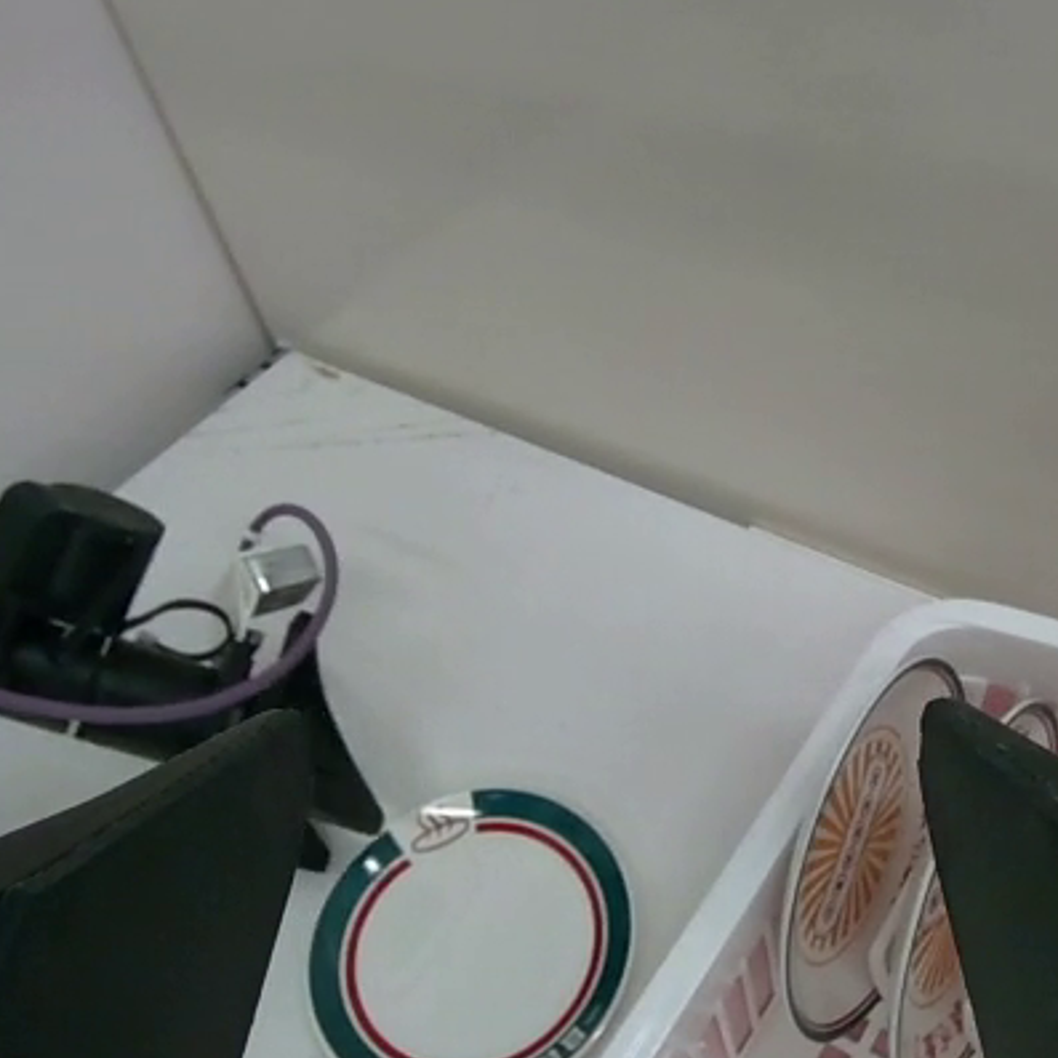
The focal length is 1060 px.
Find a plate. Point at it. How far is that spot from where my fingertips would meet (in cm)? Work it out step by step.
Where the fingertips would meet: at (613, 728), depth ≈ 14.9 cm
Plate: at (470, 955), depth ≈ 57.0 cm
Forward = object depth - fingertip depth = 57.0 - 14.9 = 42.1 cm
Right of the fingertips ≈ -9.2 cm
Down from the fingertips ≈ 17.8 cm
Straight-line distance = √(forward² + right² + down²) = √(42.1² + (-9.2)² + 17.8²) = 46.6 cm
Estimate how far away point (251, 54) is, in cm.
70.6
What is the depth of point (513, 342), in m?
0.774
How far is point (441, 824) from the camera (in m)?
0.620
